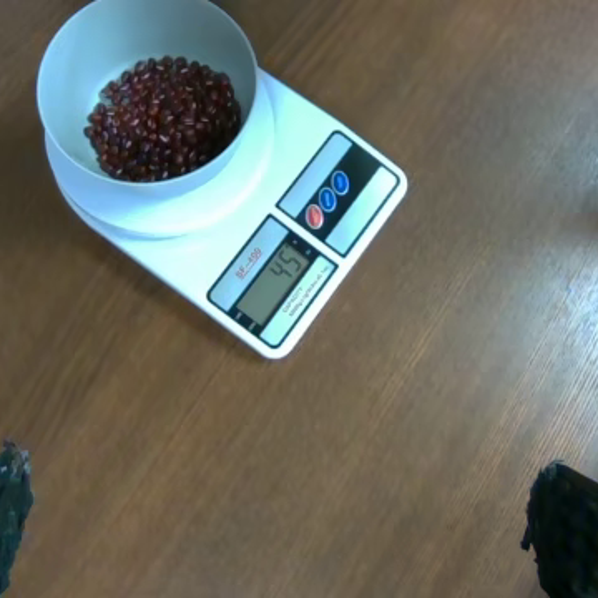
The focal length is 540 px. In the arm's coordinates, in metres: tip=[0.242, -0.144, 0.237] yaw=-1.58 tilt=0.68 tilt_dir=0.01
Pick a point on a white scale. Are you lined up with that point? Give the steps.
White scale: pixel (256, 241)
Going straight down, the gripper lands at: (289, 440)
Offset right in the image ≈ -0.022 m
Offset up in the image ≈ 0.123 m
Image right, in the arm's axes = (cos(yaw), sin(yaw)) = (cos(-1.58), sin(-1.58)) = (-0.009, -1.000)
Image up, in the arm's axes = (-sin(yaw), cos(yaw)) = (1.000, -0.009)
Move = offset right × image right + offset up × image up = -0.022 × (-0.009, -1.000) + 0.123 × (1.000, -0.009) = (0.123, 0.021) m
Target = tip + move = (0.242, -0.144) + (0.123, 0.021) = (0.365, -0.123) m
Length of the move = √(0.123² + 0.021²) = 0.125 m
Lined up (within 0.02 m)? 0.125 ≥ 0.02, so no
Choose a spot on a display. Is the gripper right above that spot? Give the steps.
Display: pixel (274, 283)
Going straight down, the gripper lands at: (289, 440)
Offset right in the image ≈ -0.011 m
Offset up in the image ≈ 0.097 m
Image right, in the arm's axes = (cos(yaw), sin(yaw)) = (cos(-1.58), sin(-1.58)) = (-0.009, -1.000)
Image up, in the arm's axes = (-sin(yaw), cos(yaw)) = (1.000, -0.009)
Move = offset right × image right + offset up × image up = -0.011 × (-0.009, -1.000) + 0.097 × (1.000, -0.009) = (0.097, 0.010) m
Target = tip + move = (0.242, -0.144) + (0.097, 0.010) = (0.339, -0.134) m
Length of the move = √(0.097² + 0.010²) = 0.098 m
Lined up (within 0.02 m)? 0.098 ≥ 0.02, so no
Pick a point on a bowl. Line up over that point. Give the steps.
Bowl: pixel (123, 32)
Going straight down, the gripper lands at: (289, 440)
Offset right in the image ≈ -0.102 m
Offset up in the image ≈ 0.237 m
Image right, in the arm's axes = (cos(yaw), sin(yaw)) = (cos(-1.58), sin(-1.58)) = (-0.009, -1.000)
Image up, in the arm's axes = (-sin(yaw), cos(yaw)) = (1.000, -0.009)
Move = offset right × image right + offset up × image up = -0.102 × (-0.009, -1.000) + 0.237 × (1.000, -0.009) = (0.238, 0.100) m
Target = tip + move = (0.242, -0.144) + (0.238, 0.100) = (0.480, -0.044) m
Length of the move = √(0.238² + 0.100²) = 0.258 m
Lined up to begin with (within 0.02 m)? 0.258 ≥ 0.02, so no
